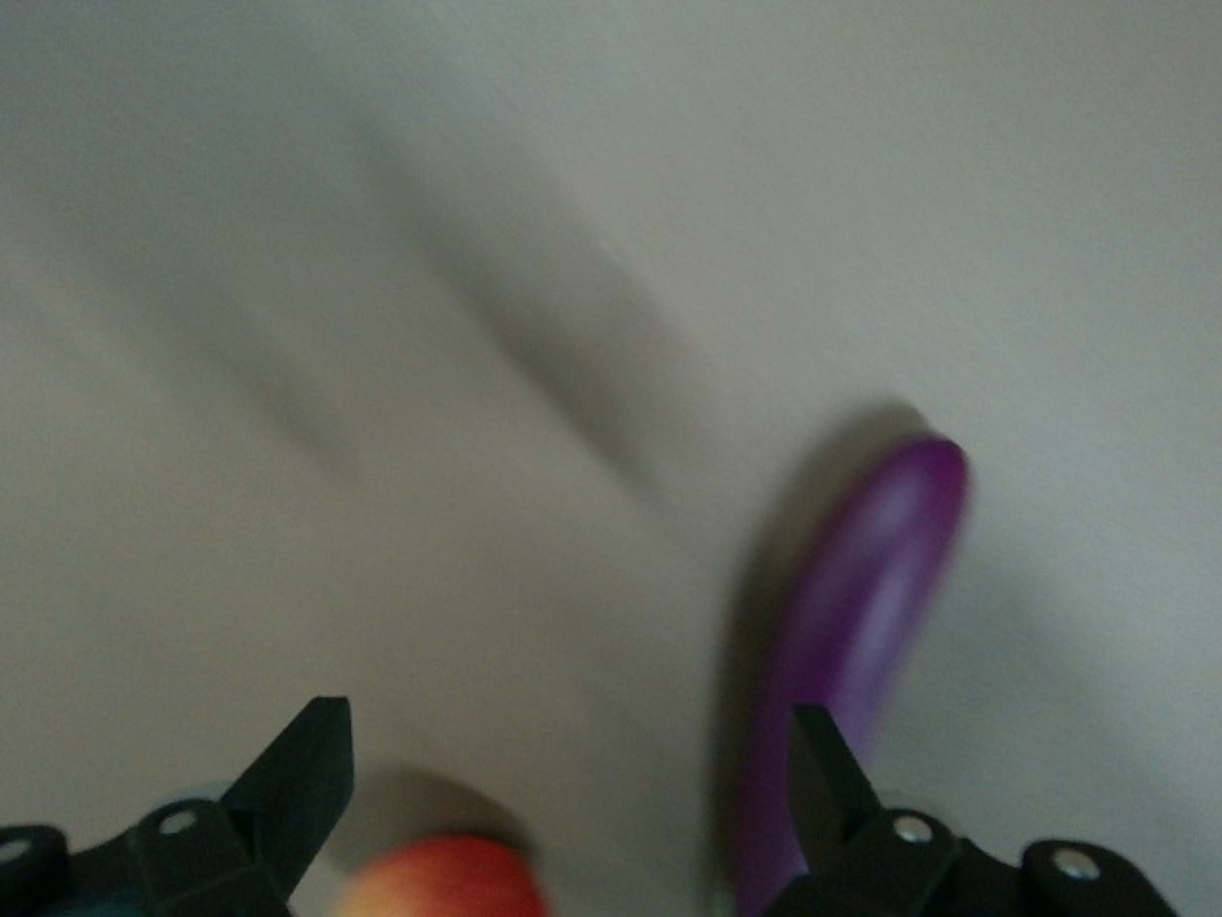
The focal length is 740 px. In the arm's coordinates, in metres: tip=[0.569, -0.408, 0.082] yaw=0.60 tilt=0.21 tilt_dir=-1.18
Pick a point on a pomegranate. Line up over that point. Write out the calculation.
Pomegranate: pixel (451, 881)
Where the gripper would land: (597, 574)
Error right in the image ≈ -0.049 m
Error up in the image ≈ -0.097 m
Image right, in the arm's axes = (cos(yaw), sin(yaw)) = (cos(0.60), sin(0.60)) = (0.825, 0.565)
Image up, in the arm's axes = (-sin(yaw), cos(yaw)) = (-0.565, 0.825)
Move = error right · image right + error up · image up = -0.049 · (0.825, 0.565) + (-0.097) · (-0.565, 0.825) = (0.014, -0.108) m
Target = tip + move = (0.569, -0.408) + (0.014, -0.108) = (0.583, -0.516) m
Length of the move = √(0.014² + (-0.108)²) = 0.109 m
Already lined up (within 0.02 m)? 0.109 ≥ 0.02, so no
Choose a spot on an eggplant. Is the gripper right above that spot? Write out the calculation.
Eggplant: pixel (860, 612)
Where the gripper would land: (597, 574)
Error right in the image ≈ 0.079 m
Error up in the image ≈ 0.003 m
Image right, in the arm's axes = (cos(yaw), sin(yaw)) = (cos(0.60), sin(0.60)) = (0.825, 0.565)
Image up, in the arm's axes = (-sin(yaw), cos(yaw)) = (-0.565, 0.825)
Move = error right · image right + error up · image up = 0.079 · (0.825, 0.565) + 0.003 · (-0.565, 0.825) = (0.063, 0.047) m
Target = tip + move = (0.569, -0.408) + (0.063, 0.047) = (0.632, -0.361) m
Length of the move = √(0.063² + 0.047²) = 0.079 m
Lined up (within 0.02 m)? 0.079 ≥ 0.02, so no
